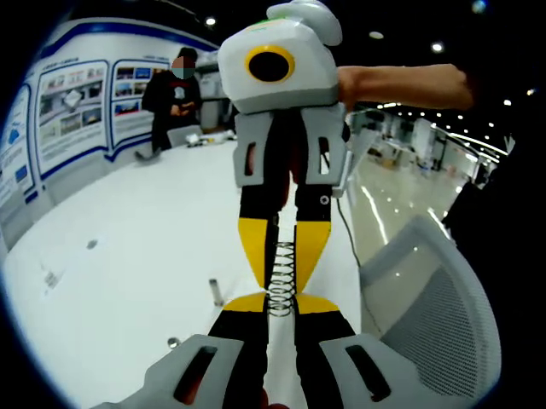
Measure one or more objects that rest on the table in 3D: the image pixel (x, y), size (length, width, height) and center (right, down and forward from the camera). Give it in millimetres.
1. small metal cylinder: [218, 301]; [13, 9, 57]; [-79, 126, 222] mm

